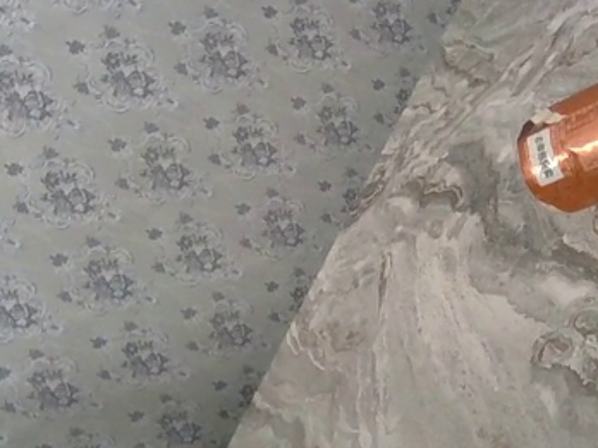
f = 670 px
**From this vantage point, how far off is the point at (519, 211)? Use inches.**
16.7 inches

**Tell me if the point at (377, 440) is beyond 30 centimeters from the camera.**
yes

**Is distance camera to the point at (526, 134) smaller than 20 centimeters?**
no

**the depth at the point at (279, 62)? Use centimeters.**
64.7 centimeters

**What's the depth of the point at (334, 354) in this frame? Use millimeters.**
546 millimeters

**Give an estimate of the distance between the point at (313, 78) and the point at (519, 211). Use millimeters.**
299 millimeters

